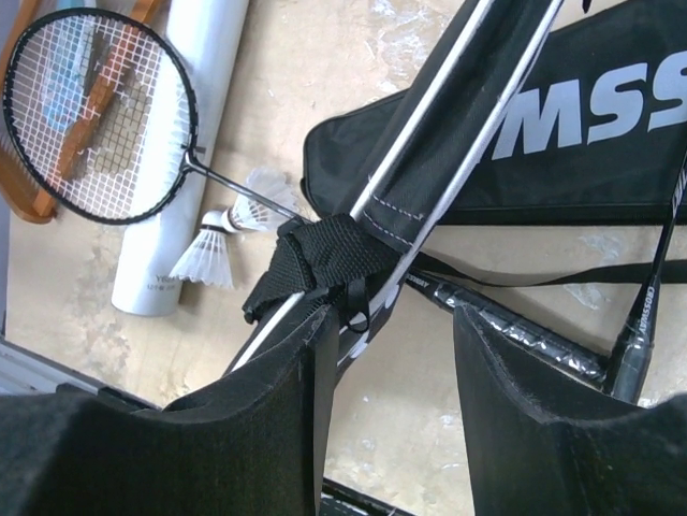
1. Which of the gripper's sides, right or left, faces the shuttlecock at pixel (x=203, y=263) from the wrist camera's view?
left
2. The arm nudges the shuttlecock at pixel (x=203, y=263) directly toward the black racket handle at pixel (x=564, y=354). In which image direction does the shuttlecock at pixel (x=203, y=263) move, right or left?
right
3. Scanning this photo from top to bottom, which do you reach first, the black racket handle at pixel (x=564, y=354) or the white tube at pixel (x=203, y=22)?
the white tube
4. Suppose the black racket handle at pixel (x=564, y=354) gets towed away from the white tube at pixel (x=203, y=22). Which side of the black racket handle at pixel (x=564, y=354) is at the back, left or right?
left
